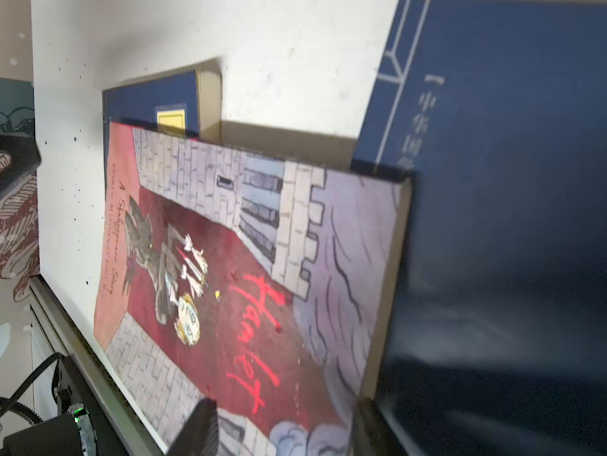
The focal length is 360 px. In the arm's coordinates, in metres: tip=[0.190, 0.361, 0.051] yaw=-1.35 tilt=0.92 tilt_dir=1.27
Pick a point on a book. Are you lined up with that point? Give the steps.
Book: at (592, 354)
Going straight down, the gripper lands at: (328, 389)
Error right in the picture ≈ 0.058 m
Error up in the picture ≈ 0.026 m
Picture right, in the arm's axes = (cos(yaw), sin(yaw)) = (cos(-1.35), sin(-1.35)) = (0.219, -0.976)
Picture up, in the arm's axes = (-sin(yaw), cos(yaw)) = (0.976, 0.219)
Move = error right * picture right + error up * picture up = 0.058 * (0.219, -0.976) + 0.026 * (0.976, 0.219) = (0.038, -0.051) m
Goal = tip + move = (0.190, 0.361) + (0.038, -0.051) = (0.228, 0.310) m
Distance to move = sqrt(0.038^2 + (-0.051)^2) = 0.064 m
Lined up (within 0.02 m)? 0.064 >= 0.02, so no
